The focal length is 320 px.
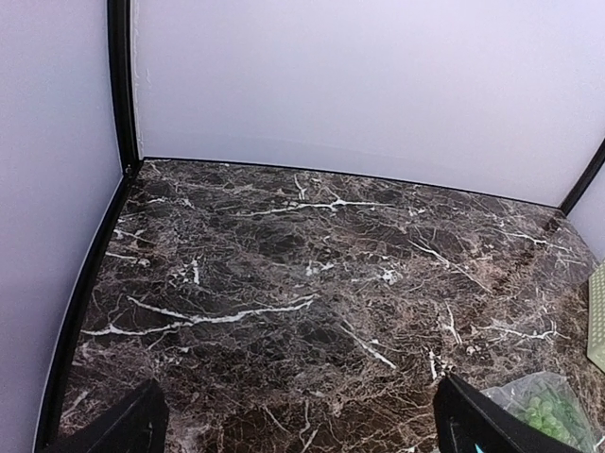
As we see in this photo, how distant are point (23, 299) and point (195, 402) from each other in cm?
21.2

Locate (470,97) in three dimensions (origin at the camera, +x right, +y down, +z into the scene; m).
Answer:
(0.349, -0.257, 0.543)

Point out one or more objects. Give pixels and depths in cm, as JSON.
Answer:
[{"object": "bag", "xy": [544, 411], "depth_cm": 30.5}]

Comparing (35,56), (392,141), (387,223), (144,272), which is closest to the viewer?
(35,56)

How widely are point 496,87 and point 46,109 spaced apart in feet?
2.463

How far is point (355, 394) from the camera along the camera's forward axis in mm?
315

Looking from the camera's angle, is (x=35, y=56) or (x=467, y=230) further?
(x=467, y=230)

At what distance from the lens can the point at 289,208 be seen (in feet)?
1.692

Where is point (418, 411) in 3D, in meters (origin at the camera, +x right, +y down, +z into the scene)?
(0.140, 0.208, 0.306)

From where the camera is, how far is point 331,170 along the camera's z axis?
64.1cm

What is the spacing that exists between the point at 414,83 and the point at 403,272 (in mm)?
340

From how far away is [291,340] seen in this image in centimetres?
35.3

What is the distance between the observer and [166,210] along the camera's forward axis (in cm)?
46.5

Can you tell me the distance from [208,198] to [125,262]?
0.172 metres

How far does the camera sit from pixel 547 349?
0.385 m

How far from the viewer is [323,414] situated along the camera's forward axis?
0.295 m

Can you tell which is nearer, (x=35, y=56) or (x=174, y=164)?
(x=35, y=56)

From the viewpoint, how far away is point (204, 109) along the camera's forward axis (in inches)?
20.95
